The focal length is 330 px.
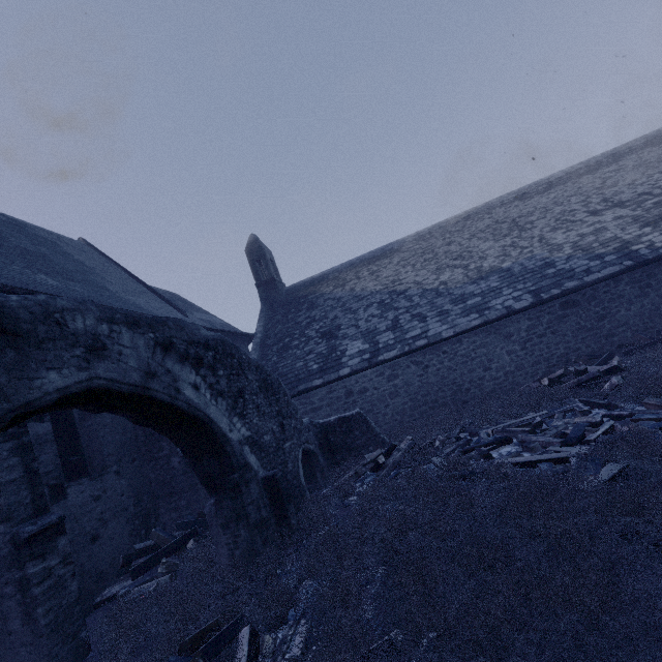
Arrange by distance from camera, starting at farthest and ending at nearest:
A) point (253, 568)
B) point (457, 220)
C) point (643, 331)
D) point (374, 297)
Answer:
point (457, 220) → point (374, 297) → point (643, 331) → point (253, 568)

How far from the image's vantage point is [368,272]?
17.8 meters

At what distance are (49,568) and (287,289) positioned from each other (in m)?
16.2

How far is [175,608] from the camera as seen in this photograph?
15.7 feet

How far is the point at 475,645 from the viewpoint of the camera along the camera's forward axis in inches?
107

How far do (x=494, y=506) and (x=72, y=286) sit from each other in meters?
12.5

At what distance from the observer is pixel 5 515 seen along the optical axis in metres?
5.23

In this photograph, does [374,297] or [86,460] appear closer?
[86,460]

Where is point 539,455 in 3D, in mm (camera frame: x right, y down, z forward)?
(3736, 2234, 5934)

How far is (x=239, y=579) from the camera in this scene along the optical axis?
18.2 feet

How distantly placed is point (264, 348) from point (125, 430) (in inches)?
294

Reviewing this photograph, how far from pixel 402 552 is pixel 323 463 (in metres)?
5.17

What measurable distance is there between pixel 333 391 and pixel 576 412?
7578mm

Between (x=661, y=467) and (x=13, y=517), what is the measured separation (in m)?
9.53

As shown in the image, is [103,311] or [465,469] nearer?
[103,311]

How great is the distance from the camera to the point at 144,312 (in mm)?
11742

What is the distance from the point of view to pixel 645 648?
93.5 inches

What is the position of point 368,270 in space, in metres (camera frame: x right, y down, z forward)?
(2.05, -3.28, 17.94)

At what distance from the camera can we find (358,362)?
41.9 feet

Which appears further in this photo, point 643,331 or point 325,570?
point 643,331

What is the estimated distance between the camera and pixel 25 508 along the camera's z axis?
547 cm

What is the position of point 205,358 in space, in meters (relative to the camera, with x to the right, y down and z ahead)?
(-2.37, 0.52, 6.23)

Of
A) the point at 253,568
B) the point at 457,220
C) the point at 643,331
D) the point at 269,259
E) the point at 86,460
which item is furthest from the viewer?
the point at 269,259
